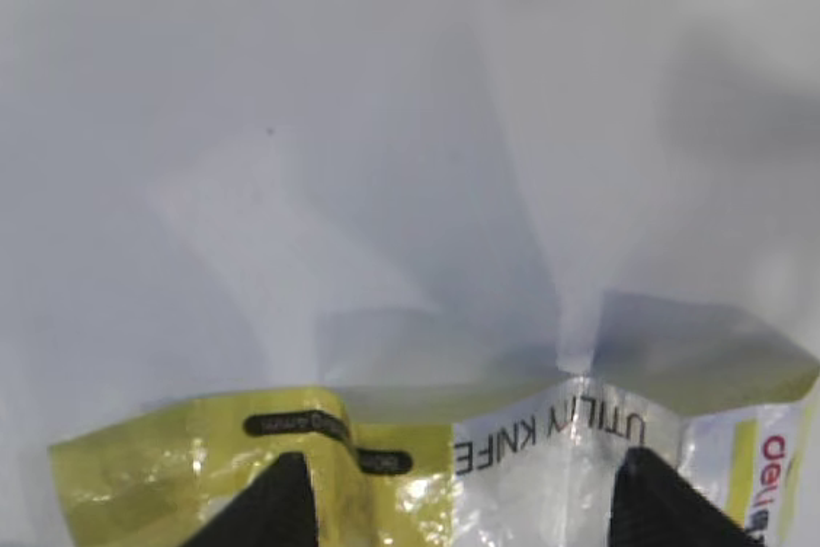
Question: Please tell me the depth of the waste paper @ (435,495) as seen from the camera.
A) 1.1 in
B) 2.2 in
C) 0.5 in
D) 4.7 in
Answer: D)

